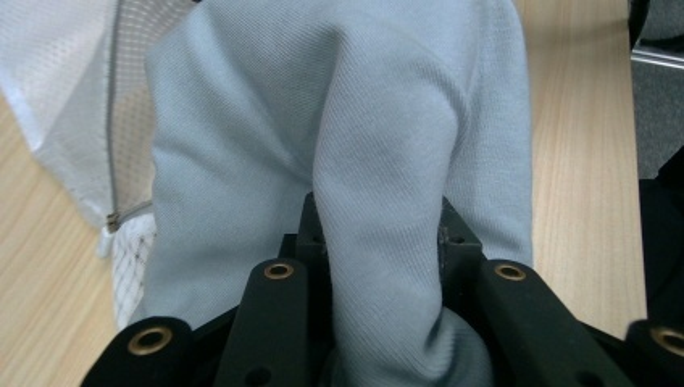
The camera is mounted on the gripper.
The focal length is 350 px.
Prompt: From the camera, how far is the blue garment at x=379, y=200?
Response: 0.072 m

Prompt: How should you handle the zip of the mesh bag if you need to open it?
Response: Pull the slider gently along the zip

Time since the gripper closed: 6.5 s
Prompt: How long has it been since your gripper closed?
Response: It has been 6.5 seconds since my gripper closed.

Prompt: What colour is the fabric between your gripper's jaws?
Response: Light greyish blue

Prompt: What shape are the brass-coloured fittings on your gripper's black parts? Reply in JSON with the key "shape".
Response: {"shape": "round"}

